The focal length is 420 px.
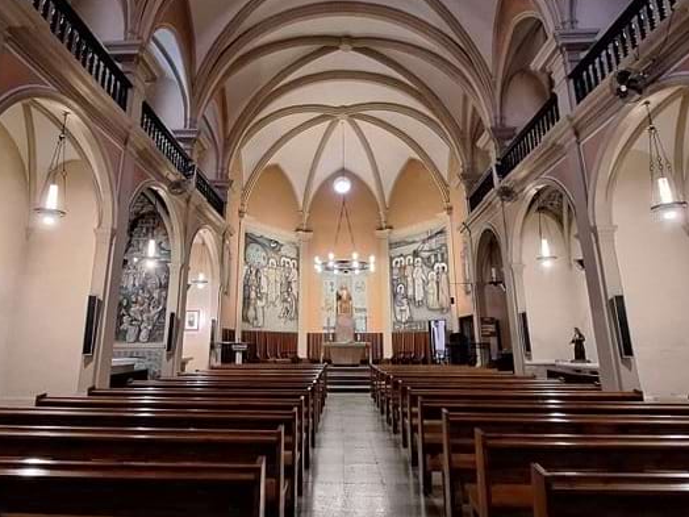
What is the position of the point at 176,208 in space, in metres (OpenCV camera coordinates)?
(-3.54, -1.06, 8.82)

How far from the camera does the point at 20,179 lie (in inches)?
281

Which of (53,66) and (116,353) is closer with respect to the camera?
(53,66)

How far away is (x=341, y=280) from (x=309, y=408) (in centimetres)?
1325

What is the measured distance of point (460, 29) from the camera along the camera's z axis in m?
9.74

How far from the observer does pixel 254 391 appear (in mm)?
4377

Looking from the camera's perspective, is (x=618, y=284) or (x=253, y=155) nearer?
(x=618, y=284)

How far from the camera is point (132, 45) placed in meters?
6.68

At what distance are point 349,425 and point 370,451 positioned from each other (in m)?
1.72

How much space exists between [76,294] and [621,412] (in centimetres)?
758

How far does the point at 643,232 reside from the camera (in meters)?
6.96

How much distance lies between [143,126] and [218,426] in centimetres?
649

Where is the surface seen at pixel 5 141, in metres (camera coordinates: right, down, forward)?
(-5.55, -1.92, 6.86)

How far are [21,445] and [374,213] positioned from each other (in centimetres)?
1724

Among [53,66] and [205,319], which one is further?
[205,319]

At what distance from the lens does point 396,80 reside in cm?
1292

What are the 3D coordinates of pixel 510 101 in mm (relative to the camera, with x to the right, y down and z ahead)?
(4105, -3862, 10175)

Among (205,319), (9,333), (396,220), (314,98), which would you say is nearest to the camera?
(9,333)

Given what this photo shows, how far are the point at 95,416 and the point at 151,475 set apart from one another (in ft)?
5.68

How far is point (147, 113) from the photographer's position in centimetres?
750

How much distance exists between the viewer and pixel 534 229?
10.2 meters

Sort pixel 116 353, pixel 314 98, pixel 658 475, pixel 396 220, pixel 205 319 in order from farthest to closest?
1. pixel 396 220
2. pixel 314 98
3. pixel 205 319
4. pixel 116 353
5. pixel 658 475

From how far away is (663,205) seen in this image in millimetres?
5065
